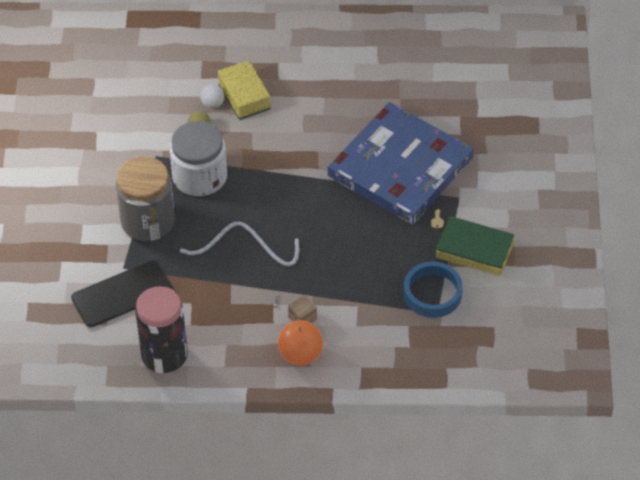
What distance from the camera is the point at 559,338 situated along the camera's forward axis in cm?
347.0

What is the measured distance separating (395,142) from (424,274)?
257 millimetres

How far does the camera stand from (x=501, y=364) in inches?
135.51

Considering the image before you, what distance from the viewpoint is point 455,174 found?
365.7cm

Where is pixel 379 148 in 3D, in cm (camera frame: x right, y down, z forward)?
(9.8, -15.0, 366.9)

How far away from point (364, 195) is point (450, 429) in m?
0.820

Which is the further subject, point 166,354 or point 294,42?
point 294,42

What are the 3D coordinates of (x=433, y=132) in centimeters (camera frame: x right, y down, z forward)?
(18.8, -17.8, 368.9)

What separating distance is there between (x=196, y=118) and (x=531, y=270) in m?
0.614

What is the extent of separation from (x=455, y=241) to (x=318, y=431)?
0.867 m

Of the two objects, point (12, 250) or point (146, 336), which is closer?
point (146, 336)

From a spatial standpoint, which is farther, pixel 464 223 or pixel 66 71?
pixel 66 71

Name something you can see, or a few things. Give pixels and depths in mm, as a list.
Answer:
- sponge (244, 90): 3735 mm
- ball (212, 96): 3730 mm

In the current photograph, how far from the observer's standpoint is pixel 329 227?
11.827ft

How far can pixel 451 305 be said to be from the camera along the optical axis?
11.431 feet

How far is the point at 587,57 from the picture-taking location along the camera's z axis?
150.40 inches

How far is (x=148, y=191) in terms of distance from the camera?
11.490ft

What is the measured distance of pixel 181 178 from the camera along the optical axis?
3.616m
